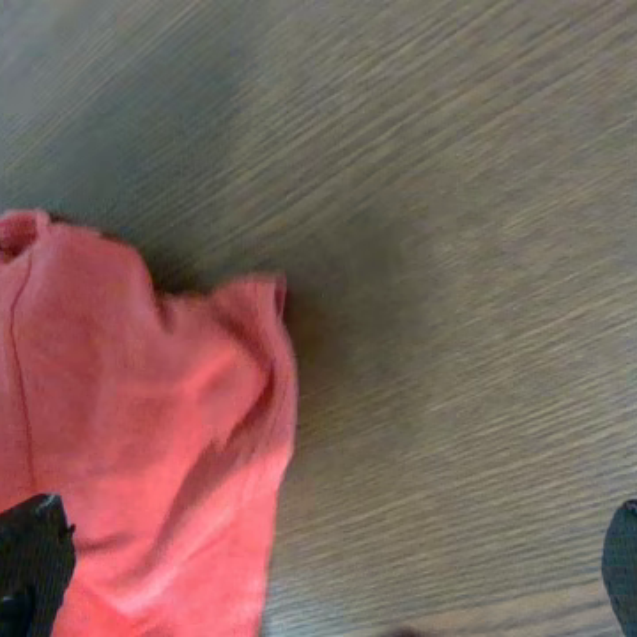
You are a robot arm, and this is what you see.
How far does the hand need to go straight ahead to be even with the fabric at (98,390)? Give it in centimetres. 11.3
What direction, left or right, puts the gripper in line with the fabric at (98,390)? left
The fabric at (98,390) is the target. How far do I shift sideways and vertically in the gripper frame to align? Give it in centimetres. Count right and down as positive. [-9.1, 4.4]
